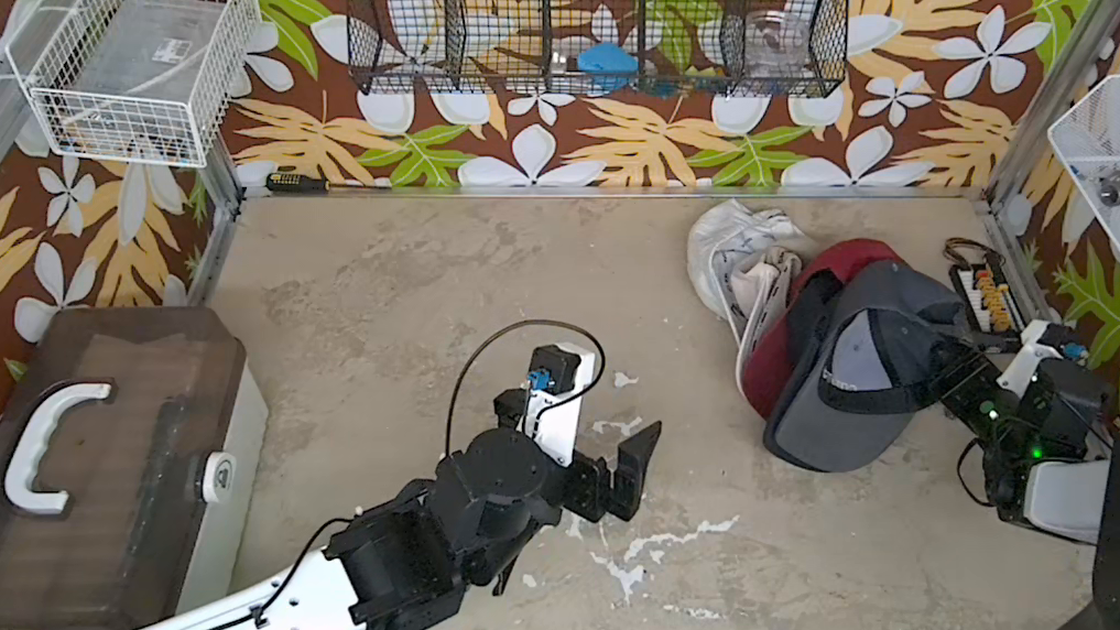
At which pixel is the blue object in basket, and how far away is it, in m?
(606, 63), 0.967 m
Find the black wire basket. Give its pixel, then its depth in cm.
(504, 3), 98.9 cm
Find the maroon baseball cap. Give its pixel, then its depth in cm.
(774, 349), 94.2 cm
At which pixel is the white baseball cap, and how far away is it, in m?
(739, 253), 1.137 m
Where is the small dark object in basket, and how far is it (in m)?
(1117, 186), 0.865 m
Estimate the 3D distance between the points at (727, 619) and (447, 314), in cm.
52.2
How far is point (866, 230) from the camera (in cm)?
119.7
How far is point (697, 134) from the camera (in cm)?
119.0
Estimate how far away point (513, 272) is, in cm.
114.2
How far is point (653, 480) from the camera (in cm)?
94.3
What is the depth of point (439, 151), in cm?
122.6
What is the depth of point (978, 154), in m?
1.222
